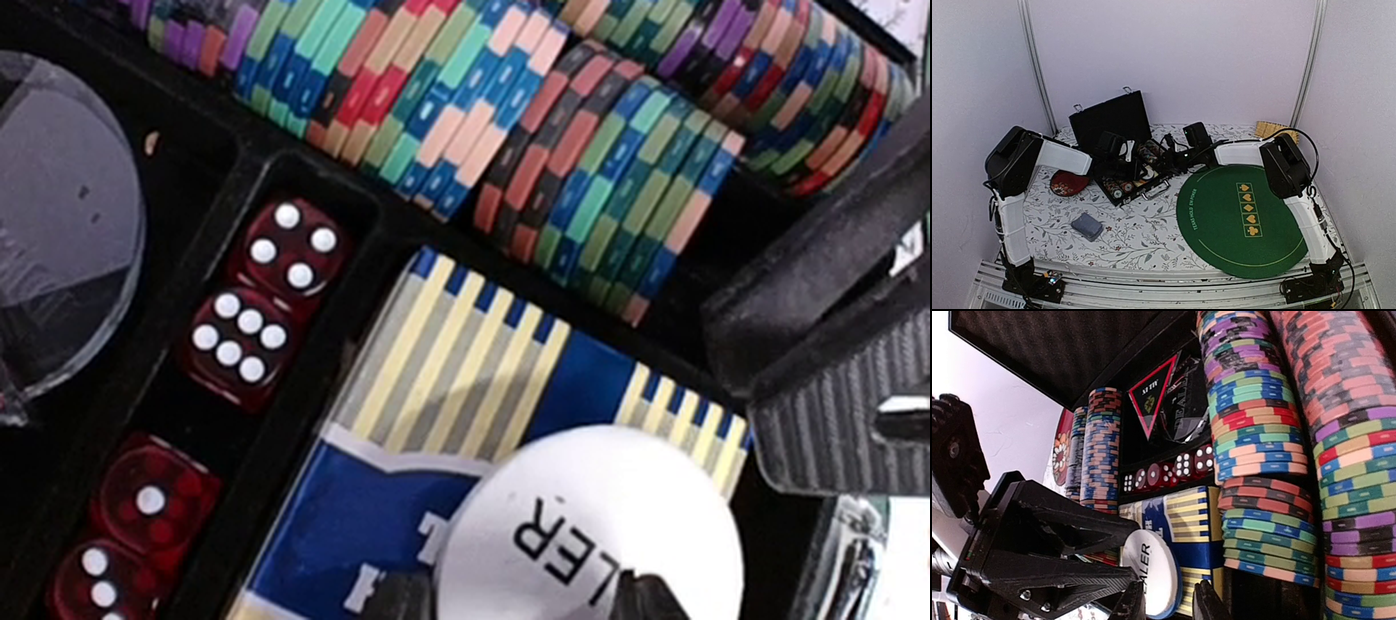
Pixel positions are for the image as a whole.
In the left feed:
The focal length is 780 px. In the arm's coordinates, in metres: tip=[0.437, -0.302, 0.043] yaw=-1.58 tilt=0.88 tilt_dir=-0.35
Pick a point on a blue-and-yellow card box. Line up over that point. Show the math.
Blue-and-yellow card box: at (371, 474)
Spot straight below the gripper: (526, 606)
Offset right in the picture ~ -0.019 m
Offset up in the picture ~ 0.018 m
Picture right, in the arm's axes = (cos(yaw), sin(yaw)) = (cos(-1.58), sin(-1.58)) = (-0.009, -1.000)
Picture up, in the arm's axes = (-sin(yaw), cos(yaw)) = (1.000, -0.009)
Move = offset right * picture right + offset up * picture up = -0.019 * (-0.009, -1.000) + 0.018 * (1.000, -0.009) = (0.018, 0.019) m
Target = tip + move = (0.437, -0.302) + (0.018, 0.019) = (0.455, -0.283) m
Length of the move = sqrt(0.018**2 + 0.019**2) = 0.026 m
Lined up before the move (within 0.02 m)? 0.026 >= 0.02, so no
